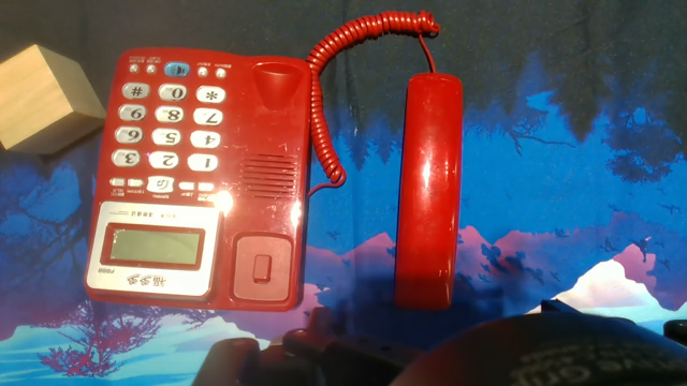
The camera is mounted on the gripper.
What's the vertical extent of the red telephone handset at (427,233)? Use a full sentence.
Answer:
The red telephone handset at (427,233) stands 3.3 cm high.
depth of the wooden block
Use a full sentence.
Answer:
From where the picture was taken, the wooden block is about 36.9 cm away.
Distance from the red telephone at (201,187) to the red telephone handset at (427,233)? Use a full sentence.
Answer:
Measured point to point, the red telephone handset at (427,233) and the red telephone at (201,187) are 18.4 cm apart.
